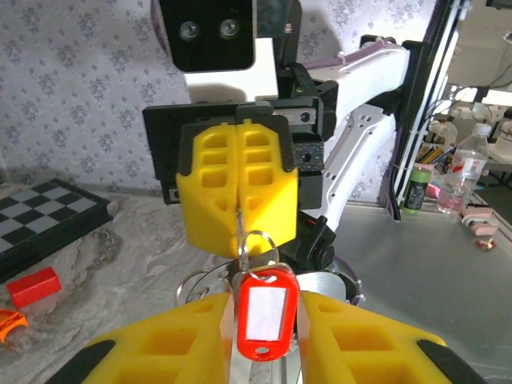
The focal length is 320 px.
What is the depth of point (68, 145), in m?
0.780
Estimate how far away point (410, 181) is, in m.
0.749
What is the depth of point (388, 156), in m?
0.755
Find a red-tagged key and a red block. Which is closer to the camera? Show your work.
Red-tagged key: at (269, 298), depth ~ 11.5 cm
Red block: at (40, 284), depth ~ 46.3 cm
Depths: 11.5 < 46.3
Answer: red-tagged key
